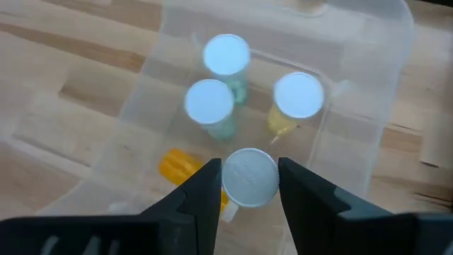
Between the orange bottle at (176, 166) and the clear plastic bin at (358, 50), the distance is 18.4 centimeters.
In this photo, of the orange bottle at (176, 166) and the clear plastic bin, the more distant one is the clear plastic bin.
